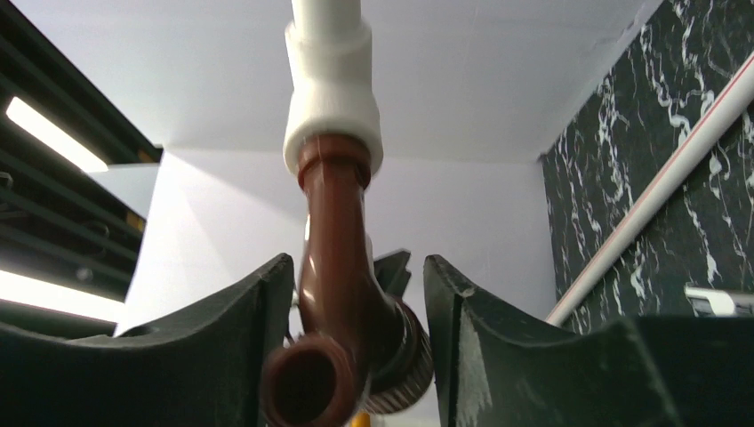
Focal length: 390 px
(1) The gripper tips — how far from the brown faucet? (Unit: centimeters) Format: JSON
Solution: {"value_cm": 6.2}
